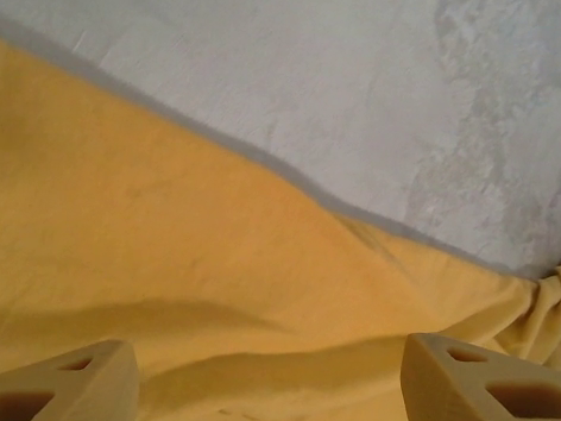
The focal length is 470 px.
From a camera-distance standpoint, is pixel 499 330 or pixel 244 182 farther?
pixel 499 330

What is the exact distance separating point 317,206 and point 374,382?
0.11 metres

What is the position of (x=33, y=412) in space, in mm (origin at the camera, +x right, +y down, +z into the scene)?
(-39, 32, 73)

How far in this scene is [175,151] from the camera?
0.602 ft

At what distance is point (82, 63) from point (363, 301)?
18.9cm

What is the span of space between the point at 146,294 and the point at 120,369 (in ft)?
0.33

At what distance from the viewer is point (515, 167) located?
0.39 meters

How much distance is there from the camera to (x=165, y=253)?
187 millimetres

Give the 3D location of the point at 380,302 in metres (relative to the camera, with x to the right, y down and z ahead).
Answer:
(0.058, 0.053, 0.276)

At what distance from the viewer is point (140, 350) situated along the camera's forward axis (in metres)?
0.18

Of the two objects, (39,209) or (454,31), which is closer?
(39,209)

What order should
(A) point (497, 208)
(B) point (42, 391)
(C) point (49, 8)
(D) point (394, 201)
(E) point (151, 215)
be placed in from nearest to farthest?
(B) point (42, 391) < (C) point (49, 8) < (E) point (151, 215) < (D) point (394, 201) < (A) point (497, 208)

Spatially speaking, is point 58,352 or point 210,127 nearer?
point 58,352

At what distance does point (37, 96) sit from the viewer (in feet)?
0.49

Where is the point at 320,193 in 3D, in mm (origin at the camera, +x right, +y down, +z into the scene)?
(21, -9, 243)

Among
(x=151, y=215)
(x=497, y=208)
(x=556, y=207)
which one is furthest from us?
(x=556, y=207)

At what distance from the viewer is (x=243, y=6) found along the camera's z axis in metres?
0.20

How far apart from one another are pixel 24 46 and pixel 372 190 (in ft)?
0.63

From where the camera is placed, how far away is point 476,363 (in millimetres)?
79

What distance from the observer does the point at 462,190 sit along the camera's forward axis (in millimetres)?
340

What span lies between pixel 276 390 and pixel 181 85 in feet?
0.48

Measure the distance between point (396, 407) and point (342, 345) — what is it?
3.15 inches

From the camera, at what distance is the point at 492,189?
1.215 feet
